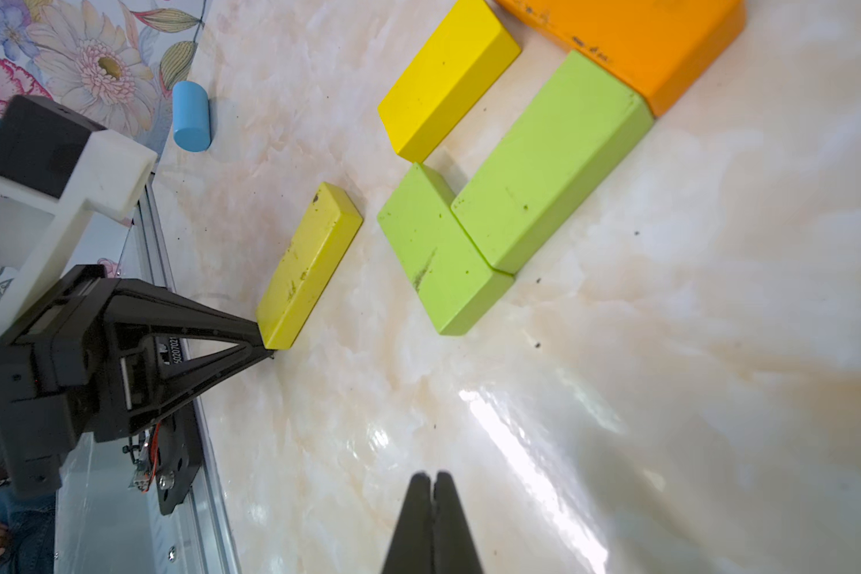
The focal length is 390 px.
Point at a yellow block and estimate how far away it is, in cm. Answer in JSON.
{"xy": [467, 53], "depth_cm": 14.5}
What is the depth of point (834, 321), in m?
0.084
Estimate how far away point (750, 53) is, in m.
0.100
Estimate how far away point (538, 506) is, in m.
0.120
